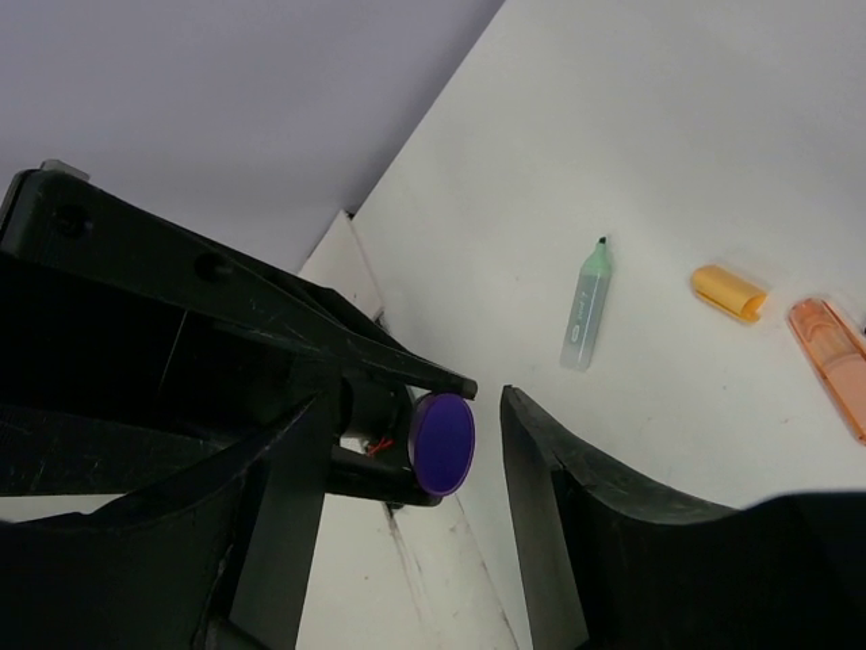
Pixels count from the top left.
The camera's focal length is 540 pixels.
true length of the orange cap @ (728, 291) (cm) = 4.3
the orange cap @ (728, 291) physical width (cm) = 2.3
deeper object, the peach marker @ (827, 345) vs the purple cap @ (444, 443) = peach marker
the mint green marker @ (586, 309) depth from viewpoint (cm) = 39.9
